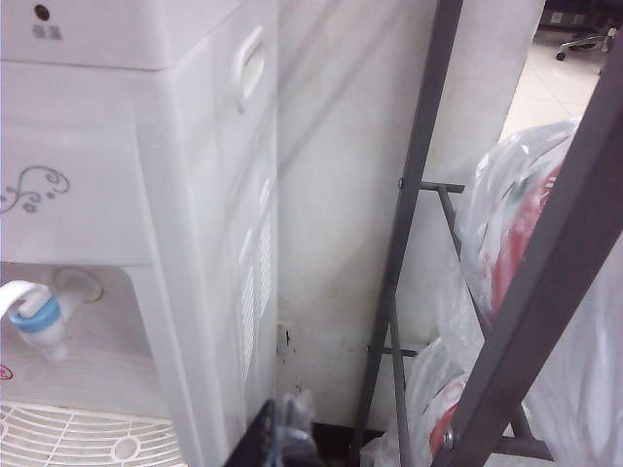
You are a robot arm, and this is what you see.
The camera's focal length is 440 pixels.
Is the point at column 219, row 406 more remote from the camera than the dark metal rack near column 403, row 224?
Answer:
no
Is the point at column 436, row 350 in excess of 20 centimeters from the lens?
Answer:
yes
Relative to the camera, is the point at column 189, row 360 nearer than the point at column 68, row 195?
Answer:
no
